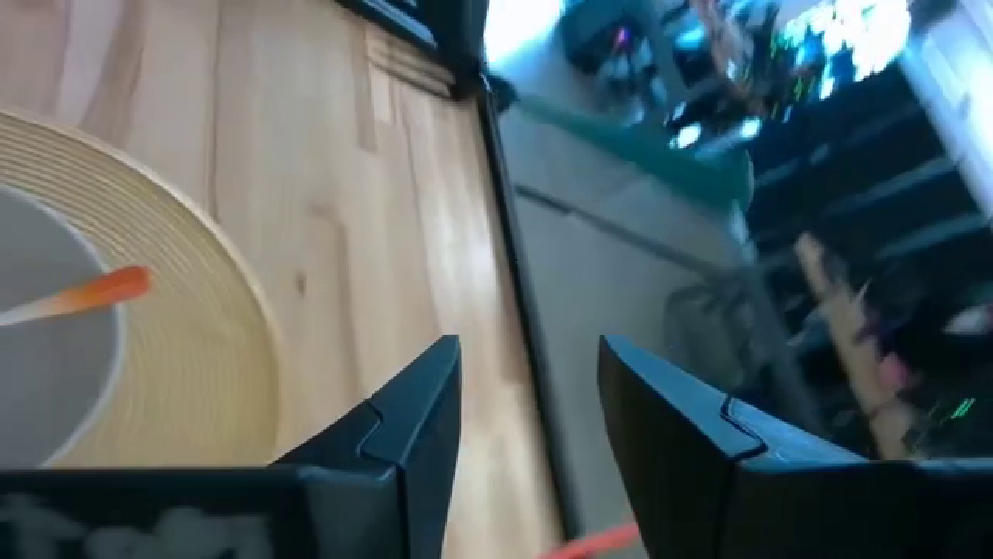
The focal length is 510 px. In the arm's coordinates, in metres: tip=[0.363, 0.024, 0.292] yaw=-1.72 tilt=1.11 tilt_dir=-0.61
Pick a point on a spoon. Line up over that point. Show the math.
Spoon: at (118, 286)
Going straight down, the gripper lands at: (167, 510)
Gap right in the picture ≈ -0.071 m
Gap up in the picture ≈ 0.091 m
Picture right, in the arm's axes = (cos(yaw), sin(yaw)) = (cos(-1.72), sin(-1.72)) = (-0.149, -0.989)
Picture up, in the arm's axes = (-sin(yaw), cos(yaw)) = (0.989, -0.149)
Move = gap right × picture right + gap up × picture up = -0.071 × (-0.149, -0.989) + 0.091 × (0.989, -0.149) = (0.101, 0.057) m
Target = tip + move = (0.363, 0.024) + (0.101, 0.057) = (0.464, 0.081) m
Distance to move = √(0.101² + 0.057²) = 0.116 m
Already lined up (within 0.02 m)? 0.116 ≥ 0.02, so no
